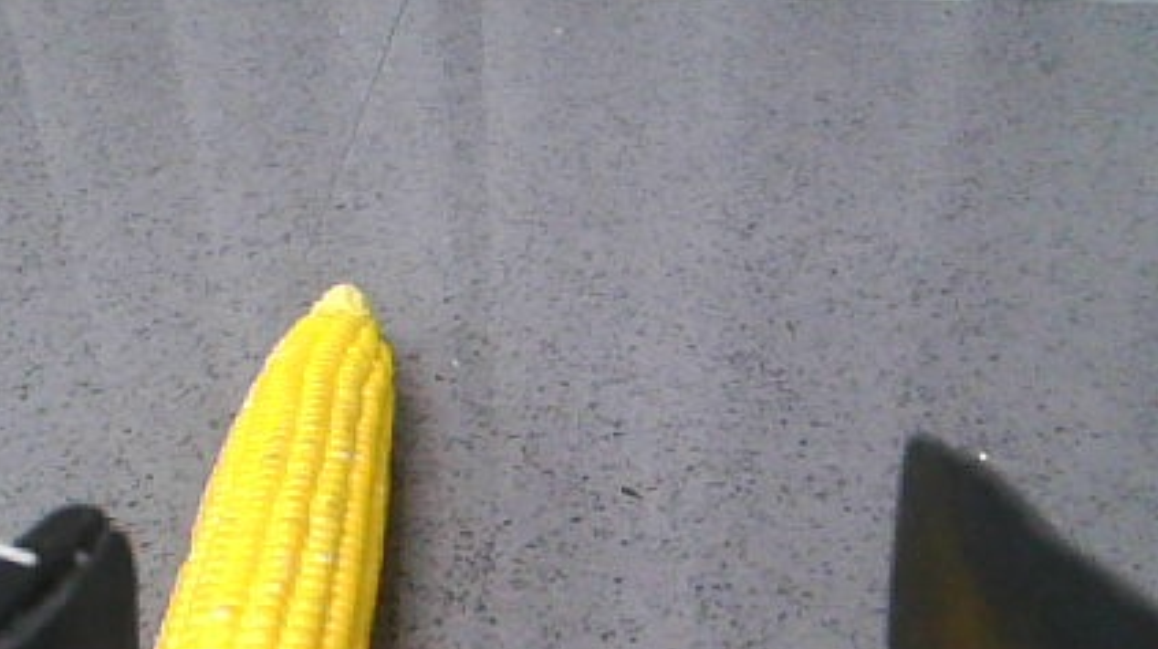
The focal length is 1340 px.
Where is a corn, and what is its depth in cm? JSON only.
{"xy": [264, 644], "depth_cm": 29.4}
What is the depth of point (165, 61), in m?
0.64
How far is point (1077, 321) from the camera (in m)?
0.46
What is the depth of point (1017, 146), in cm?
55.7
